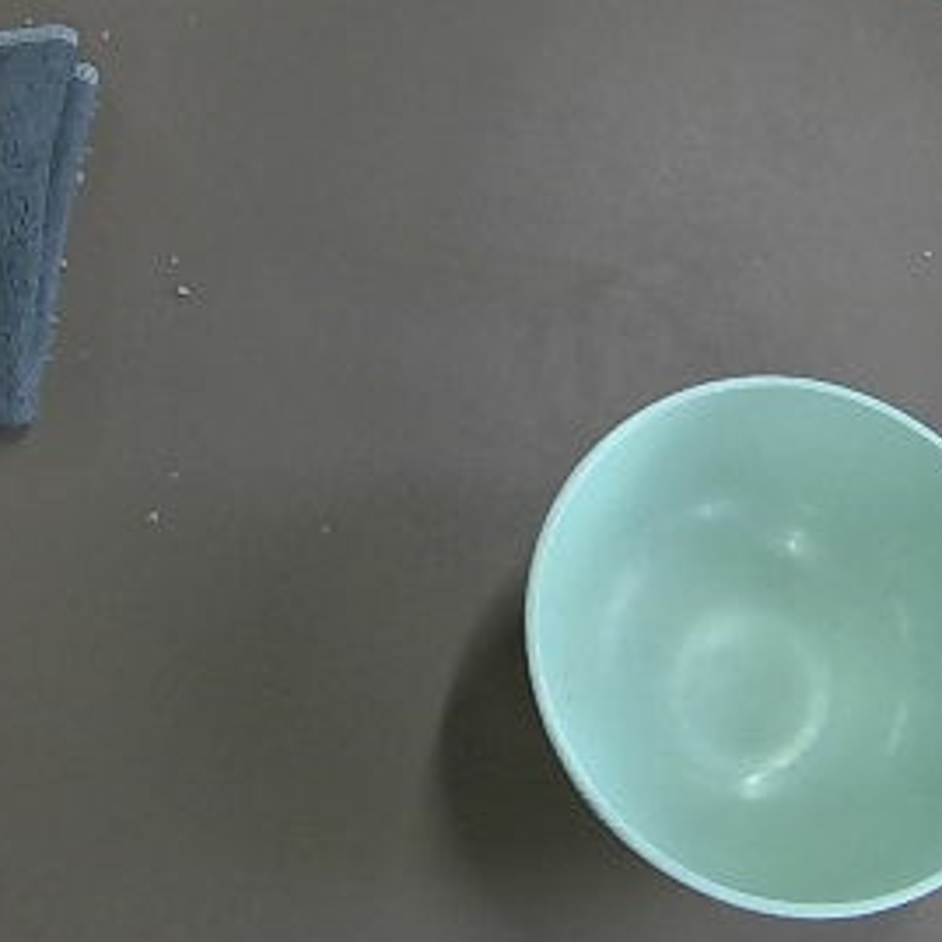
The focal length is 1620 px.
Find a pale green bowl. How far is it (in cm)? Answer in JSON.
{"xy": [789, 632], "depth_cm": 44.2}
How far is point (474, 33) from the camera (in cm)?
51.0
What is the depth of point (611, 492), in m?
0.412
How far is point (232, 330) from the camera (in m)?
0.463
